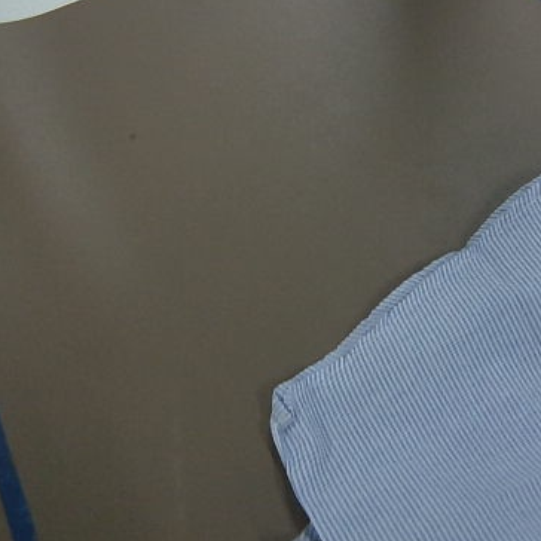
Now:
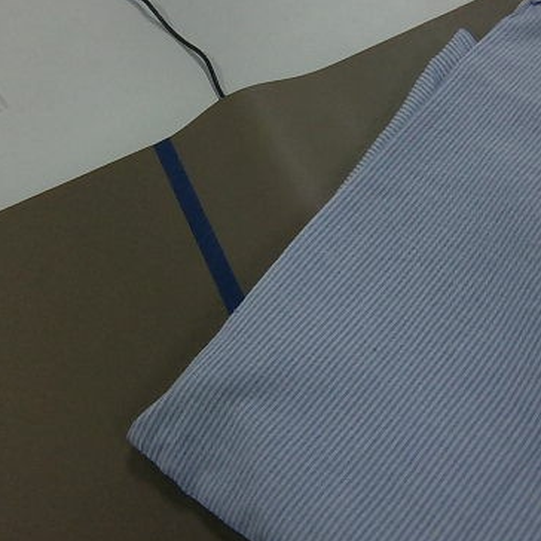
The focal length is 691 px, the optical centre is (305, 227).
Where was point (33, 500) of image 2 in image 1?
out of view
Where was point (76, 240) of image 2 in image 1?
out of view
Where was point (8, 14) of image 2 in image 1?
out of view
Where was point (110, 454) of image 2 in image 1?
out of view
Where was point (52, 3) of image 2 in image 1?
out of view
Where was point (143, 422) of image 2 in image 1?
out of view
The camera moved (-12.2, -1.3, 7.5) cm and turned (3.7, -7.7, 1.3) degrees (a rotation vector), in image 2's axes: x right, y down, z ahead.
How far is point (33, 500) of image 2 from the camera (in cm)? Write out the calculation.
In image 1: out of view, so can't triangulate
Depth by eye ≈ 29.1 cm
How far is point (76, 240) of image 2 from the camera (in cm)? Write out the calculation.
In image 1: out of view, so can't triangulate
Depth by eye ≈ 35.6 cm
